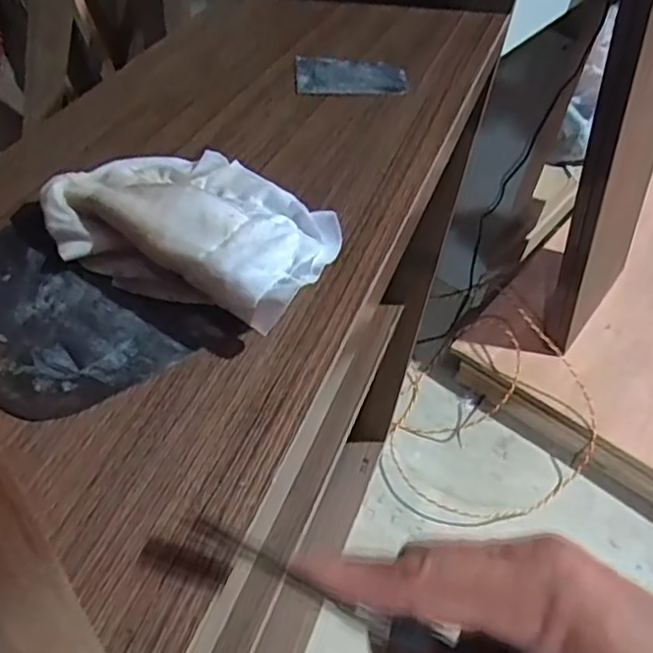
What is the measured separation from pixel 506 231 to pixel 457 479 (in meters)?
0.544

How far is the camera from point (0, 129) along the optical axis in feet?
3.392

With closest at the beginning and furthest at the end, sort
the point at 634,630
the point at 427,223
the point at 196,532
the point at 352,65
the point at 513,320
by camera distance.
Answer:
the point at 634,630
the point at 196,532
the point at 352,65
the point at 427,223
the point at 513,320

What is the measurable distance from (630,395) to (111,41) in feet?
3.734

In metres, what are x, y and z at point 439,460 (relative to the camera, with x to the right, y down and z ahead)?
(0.212, 0.253, 1.214)

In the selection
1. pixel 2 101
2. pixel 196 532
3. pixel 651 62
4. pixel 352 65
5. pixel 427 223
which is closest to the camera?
pixel 196 532

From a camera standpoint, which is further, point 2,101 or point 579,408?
point 579,408

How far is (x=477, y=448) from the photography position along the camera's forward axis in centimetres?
124.2

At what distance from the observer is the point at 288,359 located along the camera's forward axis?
0.314m

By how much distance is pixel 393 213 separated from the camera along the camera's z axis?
15.71 inches

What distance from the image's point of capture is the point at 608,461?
3.914 feet

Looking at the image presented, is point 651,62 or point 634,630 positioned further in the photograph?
point 651,62

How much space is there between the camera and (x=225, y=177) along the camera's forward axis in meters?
0.399

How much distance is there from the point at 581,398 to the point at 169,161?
3.363ft

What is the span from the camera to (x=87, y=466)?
265 mm

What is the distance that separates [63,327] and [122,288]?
0.036 metres

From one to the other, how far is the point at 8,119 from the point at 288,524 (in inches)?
31.17

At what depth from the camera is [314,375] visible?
0.308 meters

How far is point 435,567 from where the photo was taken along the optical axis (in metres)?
0.216

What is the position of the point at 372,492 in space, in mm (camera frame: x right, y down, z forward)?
(82, 297, 1157)

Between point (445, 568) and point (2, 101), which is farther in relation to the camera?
point (2, 101)

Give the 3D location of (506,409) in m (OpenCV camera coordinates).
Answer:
(0.353, 0.163, 1.263)

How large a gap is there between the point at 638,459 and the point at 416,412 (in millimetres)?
409
